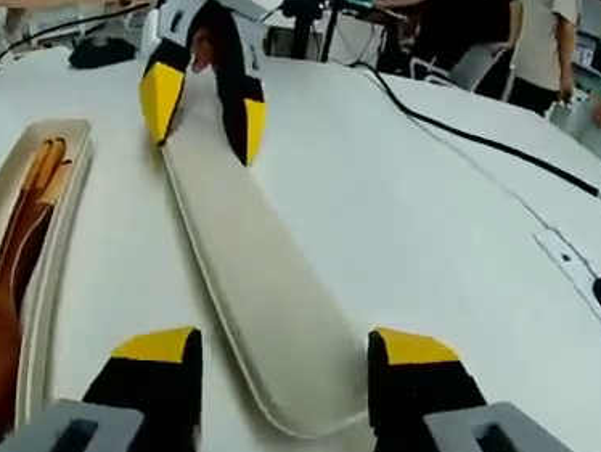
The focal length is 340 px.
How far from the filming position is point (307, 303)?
0.453 feet

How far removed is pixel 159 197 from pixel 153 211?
0.013 m

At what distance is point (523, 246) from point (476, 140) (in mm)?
141

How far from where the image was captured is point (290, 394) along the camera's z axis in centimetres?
9.9

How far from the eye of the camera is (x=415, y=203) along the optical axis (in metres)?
0.239

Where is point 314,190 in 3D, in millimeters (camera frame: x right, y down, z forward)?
(9, -24, 226)

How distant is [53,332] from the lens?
0.106m

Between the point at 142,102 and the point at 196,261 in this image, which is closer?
the point at 196,261

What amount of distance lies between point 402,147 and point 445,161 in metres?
0.048

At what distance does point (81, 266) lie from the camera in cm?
13.6

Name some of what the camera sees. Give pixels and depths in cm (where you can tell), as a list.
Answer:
- black cable (511, 152)
- long cream lid (251, 279): 13.9 cm
- slim case (50, 279): 11.2 cm

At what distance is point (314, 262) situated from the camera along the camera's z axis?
17.4 cm

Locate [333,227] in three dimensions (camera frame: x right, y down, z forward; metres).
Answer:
(0.019, 0.001, 0.199)

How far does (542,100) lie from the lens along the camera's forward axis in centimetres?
125.8

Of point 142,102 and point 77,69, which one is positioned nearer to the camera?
point 142,102

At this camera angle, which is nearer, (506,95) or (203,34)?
(203,34)

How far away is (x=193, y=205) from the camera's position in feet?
0.537

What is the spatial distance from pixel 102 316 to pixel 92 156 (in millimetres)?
134
